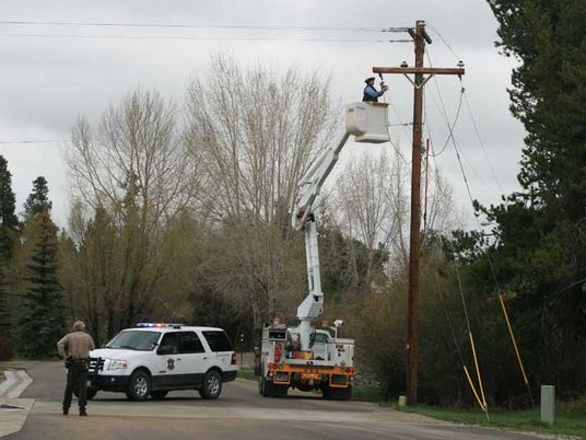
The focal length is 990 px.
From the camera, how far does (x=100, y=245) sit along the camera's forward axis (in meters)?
63.4

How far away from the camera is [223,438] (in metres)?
15.4

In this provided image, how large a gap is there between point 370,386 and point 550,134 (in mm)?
13453

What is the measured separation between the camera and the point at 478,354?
3167 cm

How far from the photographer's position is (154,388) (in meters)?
25.8

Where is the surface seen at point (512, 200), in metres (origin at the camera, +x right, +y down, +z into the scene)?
(7.19, -0.63, 32.32)

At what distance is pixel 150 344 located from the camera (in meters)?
26.2

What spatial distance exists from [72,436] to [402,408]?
14724mm

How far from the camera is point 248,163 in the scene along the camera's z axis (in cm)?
4601

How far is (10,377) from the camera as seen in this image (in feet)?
125

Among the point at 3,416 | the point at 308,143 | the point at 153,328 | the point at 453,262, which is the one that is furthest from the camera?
the point at 308,143

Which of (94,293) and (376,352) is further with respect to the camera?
(94,293)

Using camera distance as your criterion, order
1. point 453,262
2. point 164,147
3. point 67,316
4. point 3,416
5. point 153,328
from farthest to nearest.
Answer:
1. point 67,316
2. point 164,147
3. point 453,262
4. point 153,328
5. point 3,416

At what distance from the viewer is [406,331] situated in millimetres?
33298

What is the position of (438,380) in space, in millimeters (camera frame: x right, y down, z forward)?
(4769, 5233, 32200)

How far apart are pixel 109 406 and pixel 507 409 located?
13.6 metres

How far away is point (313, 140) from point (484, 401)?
64.9 ft

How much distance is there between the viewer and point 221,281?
158 feet

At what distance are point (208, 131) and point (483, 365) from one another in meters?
20.5

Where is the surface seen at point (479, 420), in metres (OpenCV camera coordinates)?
(4.45, 4.79, 23.51)

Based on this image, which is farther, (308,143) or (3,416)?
(308,143)

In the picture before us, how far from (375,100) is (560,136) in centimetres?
603

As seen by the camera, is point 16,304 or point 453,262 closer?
point 453,262
